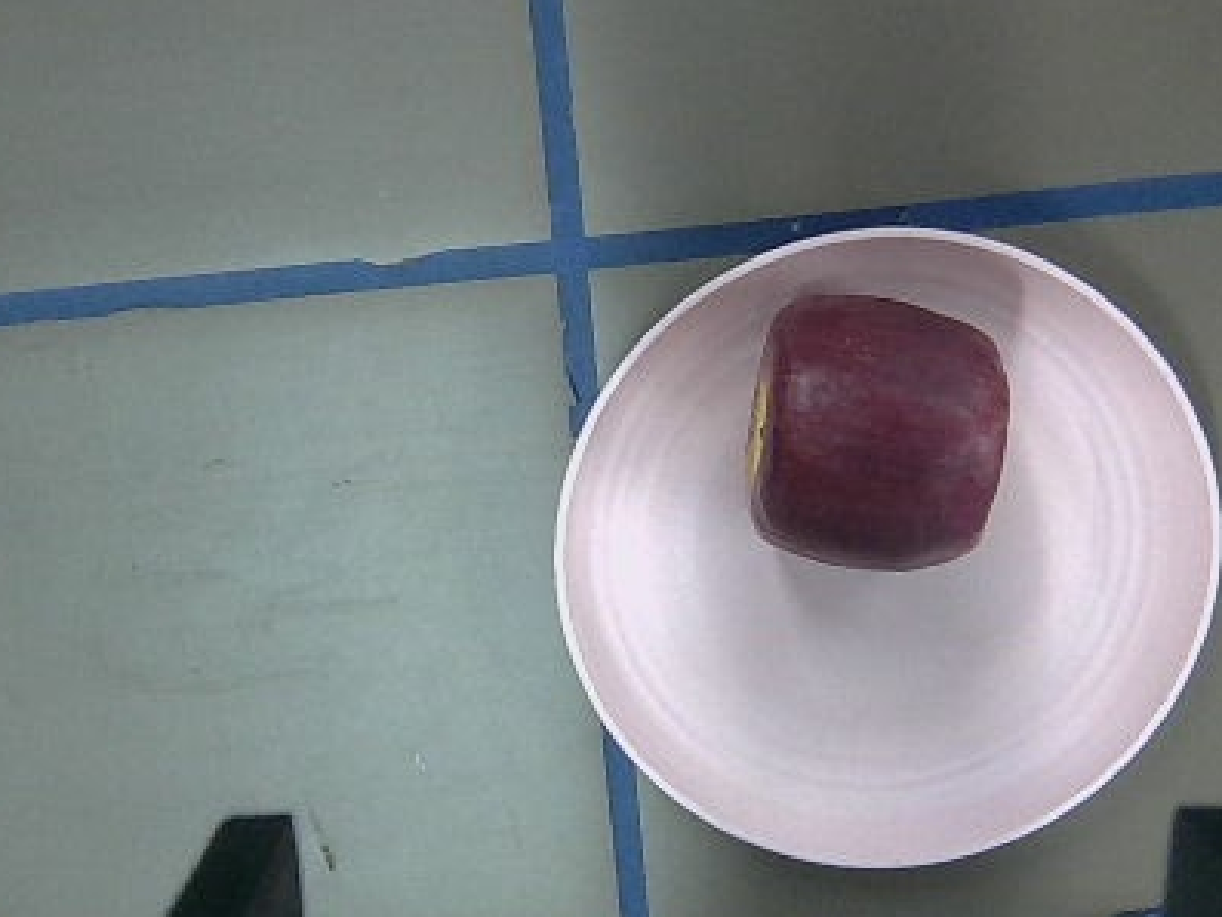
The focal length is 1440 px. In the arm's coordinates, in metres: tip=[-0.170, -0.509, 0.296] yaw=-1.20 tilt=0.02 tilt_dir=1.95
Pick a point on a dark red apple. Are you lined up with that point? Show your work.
Dark red apple: at (878, 426)
Going straight down, the gripper lands at: (701, 432)
Error right in the image ~ 0.045 m
Error up in the image ~ 0.013 m
Image right, in the arm's axes = (cos(yaw), sin(yaw)) = (cos(-1.20), sin(-1.20)) = (0.362, -0.932)
Image up, in the arm's axes = (-sin(yaw), cos(yaw)) = (0.932, 0.362)
Move = error right * image right + error up * image up = 0.045 * (0.362, -0.932) + 0.013 * (0.932, 0.362) = (0.028, -0.037) m
Target = tip + move = (-0.170, -0.509) + (0.028, -0.037) = (-0.142, -0.546) m
Distance to move = sqrt(0.028**2 + (-0.037)**2) = 0.046 m
Lined up (within 0.02 m)? 0.046 >= 0.02, so no
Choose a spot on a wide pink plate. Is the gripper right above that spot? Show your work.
Wide pink plate: at (878, 724)
Going straight down, the gripper lands at: (701, 432)
Error right in the image ~ 0.056 m
Error up in the image ~ -0.096 m
Image right, in the arm's axes = (cos(yaw), sin(yaw)) = (cos(-1.20), sin(-1.20)) = (0.362, -0.932)
Image up, in the arm's axes = (-sin(yaw), cos(yaw)) = (0.932, 0.362)
Move = error right * image right + error up * image up = 0.056 * (0.362, -0.932) + (-0.096) * (0.932, 0.362) = (-0.069, -0.087) m
Target = tip + move = (-0.170, -0.509) + (-0.069, -0.087) = (-0.239, -0.596) m
Distance to move = sqrt((-0.069)**2 + (-0.087)**2) = 0.111 m
Lined up (within 0.02 m)? 0.111 >= 0.02, so no
